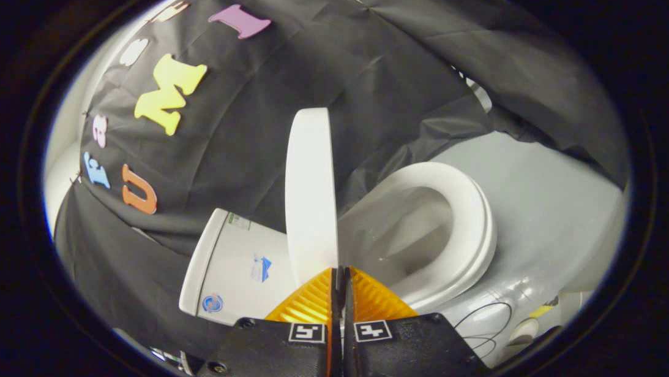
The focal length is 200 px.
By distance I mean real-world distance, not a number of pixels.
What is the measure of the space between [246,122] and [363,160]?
2.127 ft

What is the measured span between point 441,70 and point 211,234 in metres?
1.07

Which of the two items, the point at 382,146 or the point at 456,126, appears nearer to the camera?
the point at 456,126

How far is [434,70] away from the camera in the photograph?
23.92 inches

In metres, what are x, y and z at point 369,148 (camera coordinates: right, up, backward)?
(0.185, 0.247, -1.024)

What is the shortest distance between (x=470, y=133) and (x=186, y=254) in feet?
6.42

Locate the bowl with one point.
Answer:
[395,236]

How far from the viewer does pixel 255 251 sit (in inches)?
18.53

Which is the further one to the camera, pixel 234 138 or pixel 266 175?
pixel 266 175

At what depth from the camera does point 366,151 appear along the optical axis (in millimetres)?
1036

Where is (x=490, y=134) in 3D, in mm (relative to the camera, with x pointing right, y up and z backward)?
(714, 287, -657)

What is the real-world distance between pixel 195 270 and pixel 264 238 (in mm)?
232

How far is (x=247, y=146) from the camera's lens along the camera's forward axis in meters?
0.86

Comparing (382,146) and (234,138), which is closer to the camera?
(234,138)

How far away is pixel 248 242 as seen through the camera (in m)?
0.48

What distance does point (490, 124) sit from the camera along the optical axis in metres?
0.66

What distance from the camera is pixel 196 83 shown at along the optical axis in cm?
58.6

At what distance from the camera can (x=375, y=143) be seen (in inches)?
39.79
